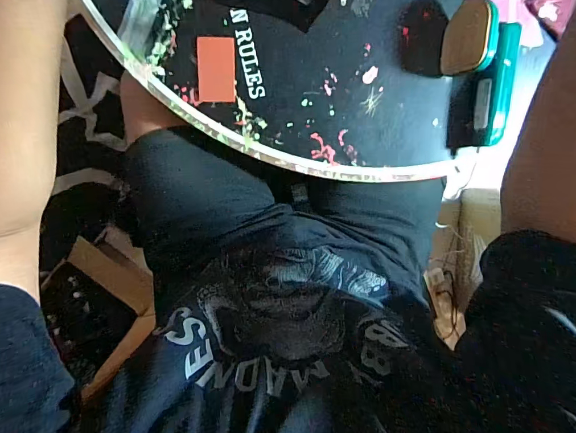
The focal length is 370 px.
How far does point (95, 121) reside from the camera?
860 millimetres

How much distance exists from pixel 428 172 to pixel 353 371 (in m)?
0.331

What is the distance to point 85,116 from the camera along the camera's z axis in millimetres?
843

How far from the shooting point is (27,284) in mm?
271

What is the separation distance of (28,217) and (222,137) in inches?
12.36

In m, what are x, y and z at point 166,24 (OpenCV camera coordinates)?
(-0.169, -0.266, 0.508)

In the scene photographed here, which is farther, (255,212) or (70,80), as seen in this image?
(70,80)

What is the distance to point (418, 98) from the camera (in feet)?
1.722

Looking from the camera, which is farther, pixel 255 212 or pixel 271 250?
pixel 255 212

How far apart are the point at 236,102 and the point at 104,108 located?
506 millimetres

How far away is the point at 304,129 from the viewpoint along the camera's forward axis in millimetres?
533

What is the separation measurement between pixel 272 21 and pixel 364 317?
0.408m

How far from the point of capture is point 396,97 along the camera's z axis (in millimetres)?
525

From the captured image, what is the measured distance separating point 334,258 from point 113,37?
1.413 ft

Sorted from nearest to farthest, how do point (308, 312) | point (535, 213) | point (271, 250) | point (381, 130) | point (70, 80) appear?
1. point (535, 213)
2. point (308, 312)
3. point (271, 250)
4. point (381, 130)
5. point (70, 80)

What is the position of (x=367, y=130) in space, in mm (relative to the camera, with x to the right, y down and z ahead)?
(115, -125, 533)

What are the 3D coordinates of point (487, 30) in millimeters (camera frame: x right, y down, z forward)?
(243, -226, 446)

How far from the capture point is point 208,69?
0.515 metres

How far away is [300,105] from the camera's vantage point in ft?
1.732

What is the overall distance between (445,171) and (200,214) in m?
0.361

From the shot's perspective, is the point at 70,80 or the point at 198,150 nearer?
the point at 198,150

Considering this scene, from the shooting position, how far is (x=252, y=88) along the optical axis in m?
0.524

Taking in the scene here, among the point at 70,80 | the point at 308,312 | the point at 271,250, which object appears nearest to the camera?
the point at 308,312
